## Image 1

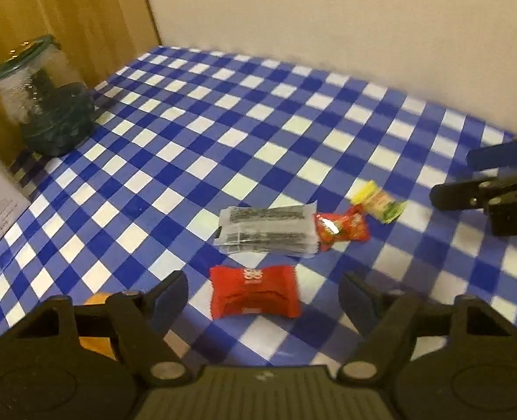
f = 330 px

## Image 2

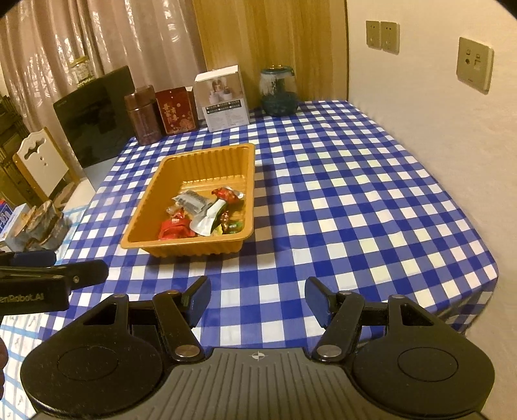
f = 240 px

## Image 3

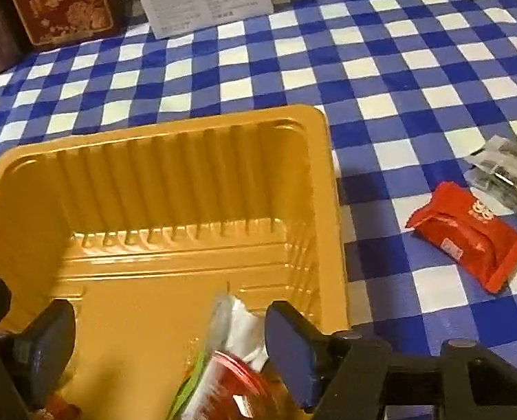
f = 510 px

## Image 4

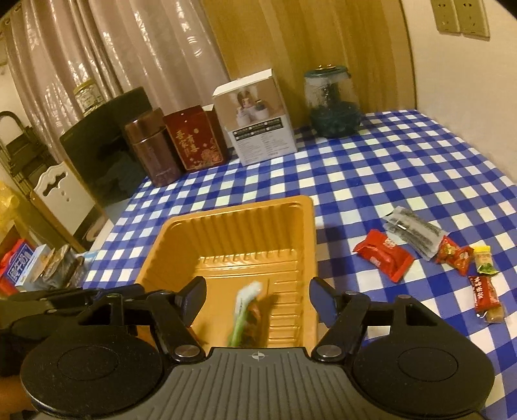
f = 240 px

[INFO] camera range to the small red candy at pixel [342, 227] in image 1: 257 millimetres
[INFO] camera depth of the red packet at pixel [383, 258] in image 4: 227 millimetres
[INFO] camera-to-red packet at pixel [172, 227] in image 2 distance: 397 millimetres
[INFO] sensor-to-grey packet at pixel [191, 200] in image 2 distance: 434 millimetres
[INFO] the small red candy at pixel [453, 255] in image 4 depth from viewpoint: 190 millimetres
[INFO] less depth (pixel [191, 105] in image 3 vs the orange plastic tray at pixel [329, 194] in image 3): the orange plastic tray at pixel [329, 194] in image 3
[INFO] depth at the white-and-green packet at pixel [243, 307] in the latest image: 236 millimetres
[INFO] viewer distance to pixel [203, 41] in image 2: 593 millimetres
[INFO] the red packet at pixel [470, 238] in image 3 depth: 255 millimetres
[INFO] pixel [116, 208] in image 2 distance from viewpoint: 493 millimetres
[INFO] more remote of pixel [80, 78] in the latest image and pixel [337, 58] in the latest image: pixel [80, 78] in the latest image
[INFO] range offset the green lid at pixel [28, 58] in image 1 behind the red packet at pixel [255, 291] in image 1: 64 millimetres
